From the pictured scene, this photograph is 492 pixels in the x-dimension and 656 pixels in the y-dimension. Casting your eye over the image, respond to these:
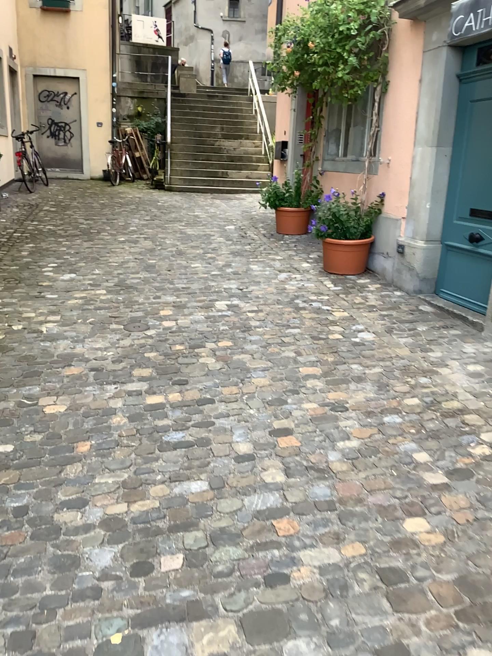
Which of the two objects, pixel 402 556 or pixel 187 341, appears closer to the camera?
pixel 402 556

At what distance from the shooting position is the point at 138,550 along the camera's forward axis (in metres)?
1.96

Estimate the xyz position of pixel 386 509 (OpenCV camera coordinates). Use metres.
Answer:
(0.57, 0.75, 2.18)

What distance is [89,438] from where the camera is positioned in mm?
2643

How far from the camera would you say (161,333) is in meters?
3.89

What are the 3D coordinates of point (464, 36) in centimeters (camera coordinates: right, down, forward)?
(124, -161, 309)

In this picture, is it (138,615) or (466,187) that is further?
(466,187)

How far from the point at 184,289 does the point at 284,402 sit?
212 cm

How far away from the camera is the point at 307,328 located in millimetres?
4082

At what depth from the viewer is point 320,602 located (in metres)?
1.75

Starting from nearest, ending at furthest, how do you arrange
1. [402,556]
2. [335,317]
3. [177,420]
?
[402,556] < [177,420] < [335,317]

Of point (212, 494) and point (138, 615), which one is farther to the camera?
point (212, 494)

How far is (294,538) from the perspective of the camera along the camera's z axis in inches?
80.0

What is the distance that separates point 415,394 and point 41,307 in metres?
2.87

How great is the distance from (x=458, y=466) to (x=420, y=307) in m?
2.31

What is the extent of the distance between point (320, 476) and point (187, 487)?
0.58 m

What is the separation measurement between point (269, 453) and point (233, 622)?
3.05ft

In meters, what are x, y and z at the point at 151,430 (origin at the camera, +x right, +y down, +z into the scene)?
(-0.47, 0.54, 2.72)

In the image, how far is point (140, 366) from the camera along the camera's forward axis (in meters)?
3.39

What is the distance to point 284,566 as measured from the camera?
6.23ft

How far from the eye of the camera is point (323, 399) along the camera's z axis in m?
3.05

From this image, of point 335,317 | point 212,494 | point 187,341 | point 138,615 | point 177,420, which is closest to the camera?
point 138,615

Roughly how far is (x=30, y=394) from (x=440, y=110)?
13.8ft
